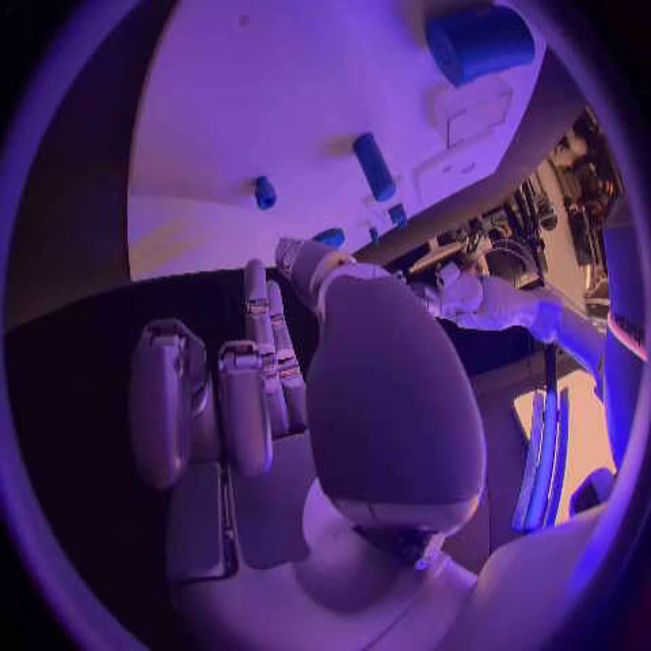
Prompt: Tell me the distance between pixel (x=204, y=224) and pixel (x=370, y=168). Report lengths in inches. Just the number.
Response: 5

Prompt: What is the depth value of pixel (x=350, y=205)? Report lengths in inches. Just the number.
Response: 8

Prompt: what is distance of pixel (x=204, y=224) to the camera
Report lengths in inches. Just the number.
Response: 5

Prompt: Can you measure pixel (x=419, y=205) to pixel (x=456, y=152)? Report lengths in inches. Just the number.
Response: 5

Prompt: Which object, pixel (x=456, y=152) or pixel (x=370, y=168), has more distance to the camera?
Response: pixel (x=456, y=152)

